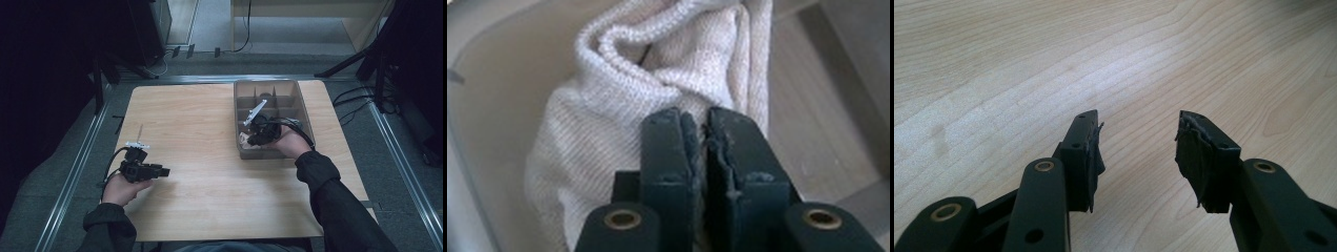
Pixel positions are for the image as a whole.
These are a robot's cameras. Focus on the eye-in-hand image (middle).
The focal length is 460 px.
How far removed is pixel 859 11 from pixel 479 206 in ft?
0.427

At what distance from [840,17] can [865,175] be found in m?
0.057

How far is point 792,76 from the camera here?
0.167 metres

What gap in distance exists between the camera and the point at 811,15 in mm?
170

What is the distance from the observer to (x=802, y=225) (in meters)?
0.070

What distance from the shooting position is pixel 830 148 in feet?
0.538

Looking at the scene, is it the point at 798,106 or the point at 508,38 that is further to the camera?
the point at 798,106

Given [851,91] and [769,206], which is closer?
[769,206]

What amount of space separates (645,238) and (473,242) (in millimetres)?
33

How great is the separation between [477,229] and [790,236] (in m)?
0.052

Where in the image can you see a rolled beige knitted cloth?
(666, 38)

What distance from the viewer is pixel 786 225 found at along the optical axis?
0.232ft

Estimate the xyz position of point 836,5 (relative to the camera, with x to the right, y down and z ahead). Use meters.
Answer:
(0.059, -0.042, 0.161)

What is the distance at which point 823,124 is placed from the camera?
16.5 centimetres

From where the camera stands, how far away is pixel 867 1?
144 mm

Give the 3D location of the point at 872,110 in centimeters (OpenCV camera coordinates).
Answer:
(7.3, -0.6, 16.6)

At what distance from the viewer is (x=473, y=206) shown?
0.258 ft
